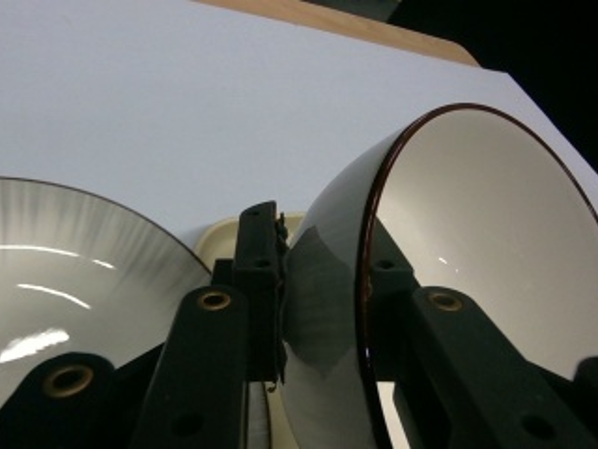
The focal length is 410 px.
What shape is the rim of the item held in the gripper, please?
The rim is round, though it looks oval from this angle.
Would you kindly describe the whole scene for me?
A black gripper is holding the wall of a pale, glossy bowl with a dark brown rim. Another shiny, pale dish sits to the left, and part of a cream-coloured object shows behind the gripper. They are over a white surface, with a wooden edge and a dark area in the background.
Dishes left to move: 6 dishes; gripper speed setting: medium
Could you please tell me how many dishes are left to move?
There are 6 dishes left to move.
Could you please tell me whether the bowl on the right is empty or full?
It looks empty.
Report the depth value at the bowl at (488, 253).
18.0 centimeters
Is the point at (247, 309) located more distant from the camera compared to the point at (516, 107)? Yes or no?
no
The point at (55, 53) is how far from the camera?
24.0 centimeters
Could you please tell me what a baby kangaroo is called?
A joey.
